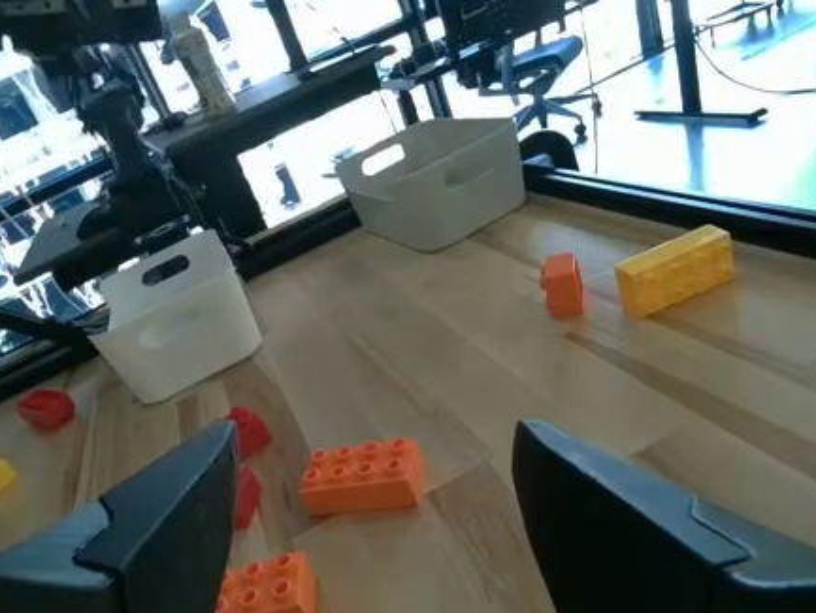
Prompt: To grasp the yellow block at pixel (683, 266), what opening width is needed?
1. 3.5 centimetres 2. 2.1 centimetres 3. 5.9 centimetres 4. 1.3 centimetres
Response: 1

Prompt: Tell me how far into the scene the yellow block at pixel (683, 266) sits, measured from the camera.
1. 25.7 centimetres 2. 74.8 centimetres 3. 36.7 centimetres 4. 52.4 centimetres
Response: 3

